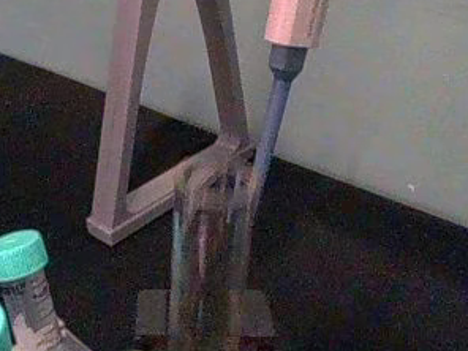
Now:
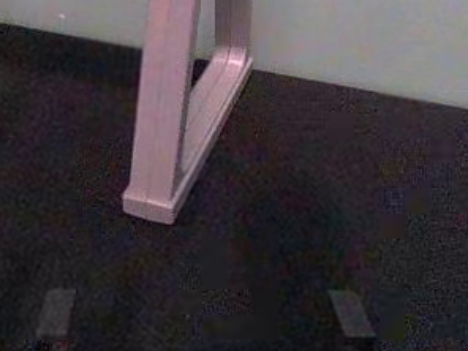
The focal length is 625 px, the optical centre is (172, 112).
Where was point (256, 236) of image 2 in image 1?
out of view
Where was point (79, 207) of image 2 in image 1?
out of view
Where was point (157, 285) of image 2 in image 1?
out of view
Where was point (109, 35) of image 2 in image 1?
[463, 216]
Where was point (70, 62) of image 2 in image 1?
[424, 247]
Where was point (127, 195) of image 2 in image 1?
out of view
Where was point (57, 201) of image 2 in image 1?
out of view
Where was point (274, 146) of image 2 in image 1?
out of view
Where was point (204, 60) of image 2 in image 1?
out of view
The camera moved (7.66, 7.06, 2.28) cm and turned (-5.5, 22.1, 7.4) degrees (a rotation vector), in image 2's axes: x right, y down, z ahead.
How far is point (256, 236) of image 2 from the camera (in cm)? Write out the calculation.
Match in image 1: out of view, so can't triangulate
Depth ≈ 28.9 cm
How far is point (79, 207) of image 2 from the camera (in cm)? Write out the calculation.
Match in image 1: out of view, so can't triangulate
Depth ≈ 30.0 cm
